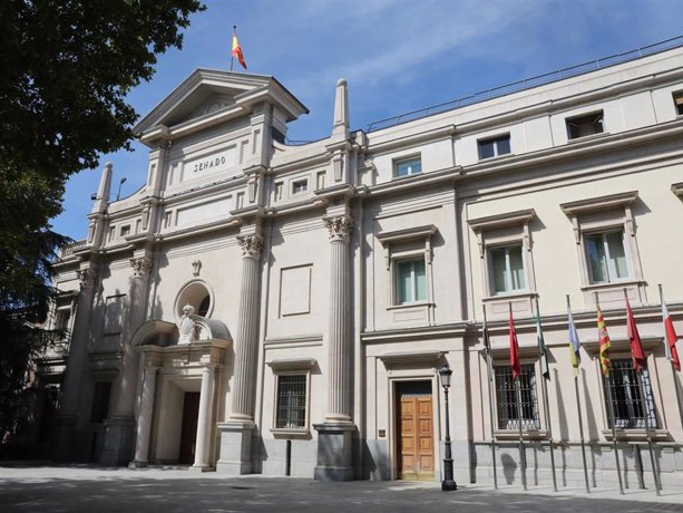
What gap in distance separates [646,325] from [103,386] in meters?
21.8

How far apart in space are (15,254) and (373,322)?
15063mm

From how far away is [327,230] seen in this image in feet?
66.8

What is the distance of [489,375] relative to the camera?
16.3 meters

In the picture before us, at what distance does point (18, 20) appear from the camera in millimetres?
9526

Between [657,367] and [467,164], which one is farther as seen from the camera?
[467,164]

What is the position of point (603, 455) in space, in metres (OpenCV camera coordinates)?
(6.81, 5.17, 14.24)

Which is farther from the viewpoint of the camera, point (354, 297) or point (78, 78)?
point (354, 297)

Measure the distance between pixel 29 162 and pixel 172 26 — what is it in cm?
401

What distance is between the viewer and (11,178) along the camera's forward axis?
12.9m

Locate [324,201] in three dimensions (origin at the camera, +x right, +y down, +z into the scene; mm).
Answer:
(-624, -2054, 20259)

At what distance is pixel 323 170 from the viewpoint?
840 inches

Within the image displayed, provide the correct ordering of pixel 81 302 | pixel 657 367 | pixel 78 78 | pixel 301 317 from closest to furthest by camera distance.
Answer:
pixel 78 78 → pixel 657 367 → pixel 301 317 → pixel 81 302

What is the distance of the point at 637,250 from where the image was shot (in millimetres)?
15292

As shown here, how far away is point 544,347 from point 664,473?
4.00 metres

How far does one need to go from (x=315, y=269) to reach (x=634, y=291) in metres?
10.4

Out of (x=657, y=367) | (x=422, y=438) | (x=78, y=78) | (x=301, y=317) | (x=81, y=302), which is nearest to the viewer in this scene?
(x=78, y=78)

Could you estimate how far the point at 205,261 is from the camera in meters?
23.2

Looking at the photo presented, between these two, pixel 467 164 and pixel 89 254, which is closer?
pixel 467 164

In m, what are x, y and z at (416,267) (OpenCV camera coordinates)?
(2.58, 0.37, 18.86)

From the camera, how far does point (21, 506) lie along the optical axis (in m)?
10.1

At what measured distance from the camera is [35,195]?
18.9 m

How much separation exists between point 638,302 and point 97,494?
1447 centimetres
